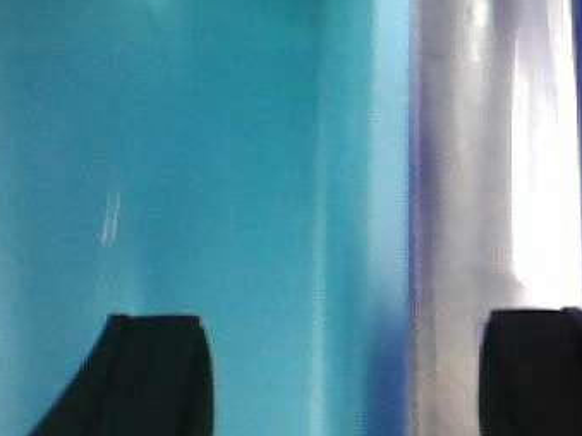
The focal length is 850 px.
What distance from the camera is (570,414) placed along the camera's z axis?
0.299ft

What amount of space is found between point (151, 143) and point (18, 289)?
0.05 metres

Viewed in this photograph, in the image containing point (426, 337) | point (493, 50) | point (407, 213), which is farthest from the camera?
point (493, 50)

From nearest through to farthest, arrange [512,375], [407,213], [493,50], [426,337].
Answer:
[512,375], [407,213], [426,337], [493,50]

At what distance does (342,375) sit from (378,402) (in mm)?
100

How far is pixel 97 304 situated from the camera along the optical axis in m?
0.21

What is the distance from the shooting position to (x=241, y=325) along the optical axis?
0.22m

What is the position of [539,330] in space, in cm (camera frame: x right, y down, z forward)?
(3.0, 1.4, 10.3)

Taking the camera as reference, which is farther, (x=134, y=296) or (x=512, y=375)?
(x=134, y=296)

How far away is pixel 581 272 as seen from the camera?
17.9cm

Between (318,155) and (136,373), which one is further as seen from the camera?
(318,155)

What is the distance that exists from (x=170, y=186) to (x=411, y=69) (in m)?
0.10

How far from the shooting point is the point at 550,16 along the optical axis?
0.17m

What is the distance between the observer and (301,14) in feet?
0.73

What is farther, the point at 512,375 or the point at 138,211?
the point at 138,211

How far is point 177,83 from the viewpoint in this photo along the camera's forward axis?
0.702ft

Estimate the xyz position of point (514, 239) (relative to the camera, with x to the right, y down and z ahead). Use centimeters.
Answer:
(4.7, 0.5, 17.9)

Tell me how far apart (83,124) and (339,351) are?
84 millimetres

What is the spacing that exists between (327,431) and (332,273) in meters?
0.04

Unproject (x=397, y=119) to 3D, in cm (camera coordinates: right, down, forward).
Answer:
(1.6, -1.5, 12.5)

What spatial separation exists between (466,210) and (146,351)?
0.305 ft

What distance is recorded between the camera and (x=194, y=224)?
8.32 inches

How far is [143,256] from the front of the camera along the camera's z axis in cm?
21.1
